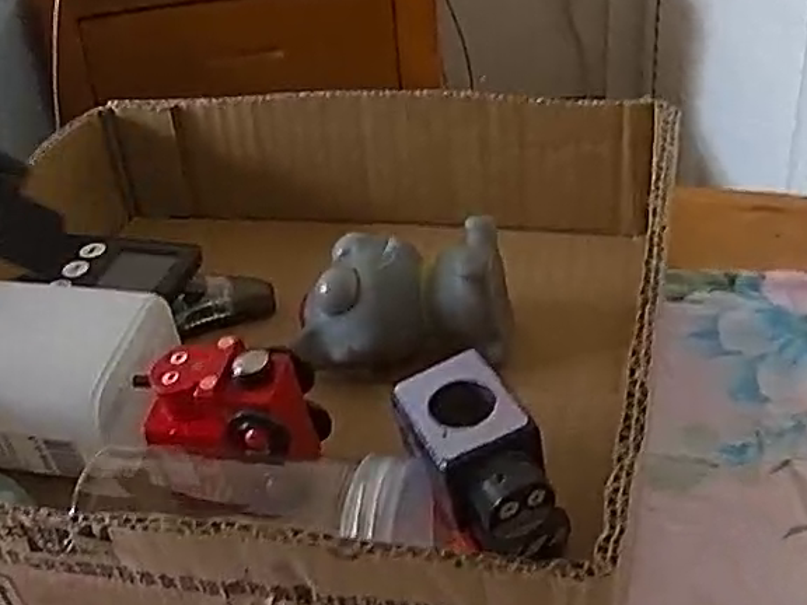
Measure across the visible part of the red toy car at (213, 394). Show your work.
True size ~ 4.8 cm
Endpoints: (150, 388), (315, 405)
Size in the image = sqrt((315 - 150)**2 + (405 - 388)**2) = 166 px
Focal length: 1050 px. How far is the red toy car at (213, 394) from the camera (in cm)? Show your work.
Depth = focal length * true size / size in the image = 1050 * 4.8 / 166 = 30.4 cm
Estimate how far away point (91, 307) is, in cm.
33.0
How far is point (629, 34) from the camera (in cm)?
155.3
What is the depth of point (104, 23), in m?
1.103
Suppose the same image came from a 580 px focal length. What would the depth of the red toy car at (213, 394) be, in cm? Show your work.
Depth = focal length * true size / size in the image = 580 * 4.8 / 166 = 16.8 cm
